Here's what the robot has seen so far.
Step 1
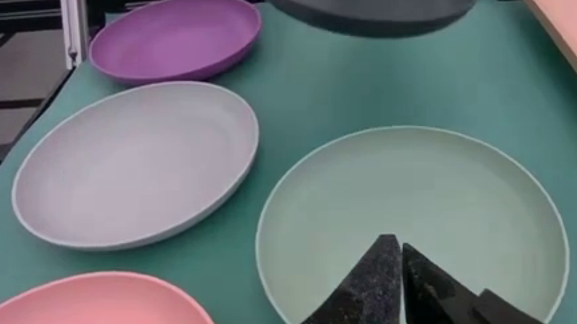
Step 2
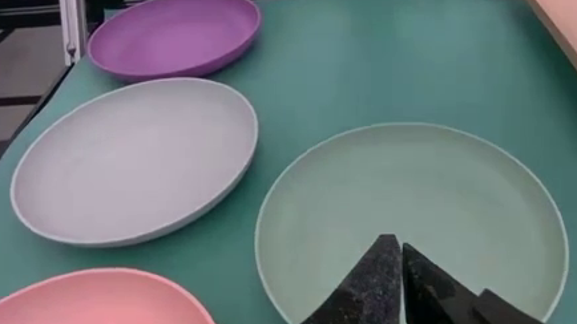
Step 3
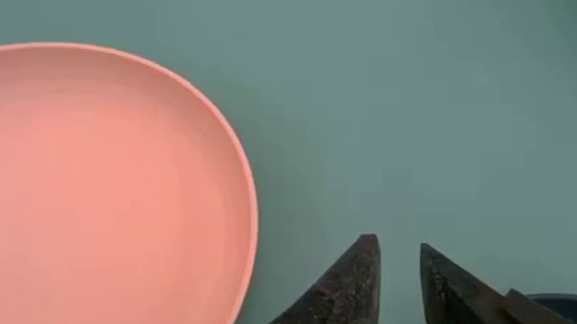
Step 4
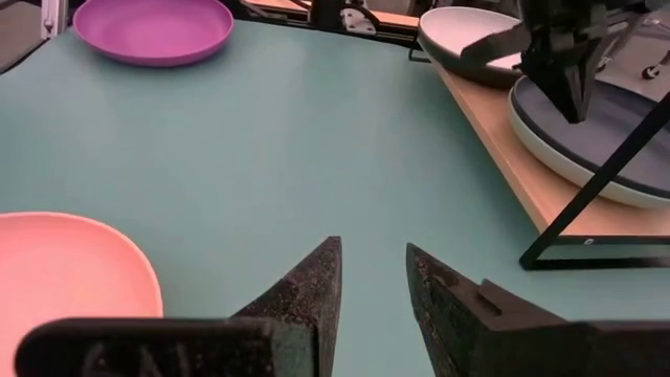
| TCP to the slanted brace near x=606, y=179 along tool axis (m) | 0.11 |
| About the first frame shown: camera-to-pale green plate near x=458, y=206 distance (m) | 0.31 |
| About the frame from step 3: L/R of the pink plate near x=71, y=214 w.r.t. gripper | left |
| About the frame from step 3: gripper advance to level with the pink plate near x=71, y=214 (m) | 0.08 |
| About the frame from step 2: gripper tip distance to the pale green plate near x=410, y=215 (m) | 0.20 |
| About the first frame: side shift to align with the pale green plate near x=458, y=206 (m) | right 0.07 |
